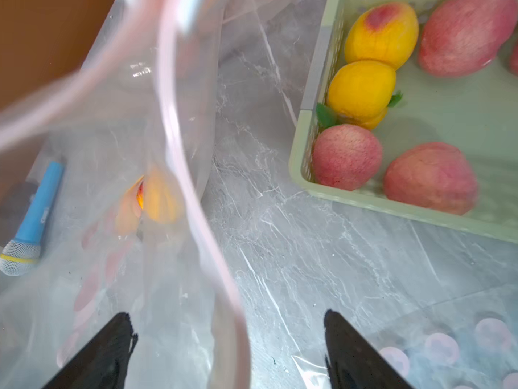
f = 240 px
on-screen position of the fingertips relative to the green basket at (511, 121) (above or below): Below.
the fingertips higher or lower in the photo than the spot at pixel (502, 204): Lower.
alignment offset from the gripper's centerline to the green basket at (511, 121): Right by 26.2 centimetres, up by 3.7 centimetres.
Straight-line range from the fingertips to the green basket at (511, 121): 31.3 centimetres.
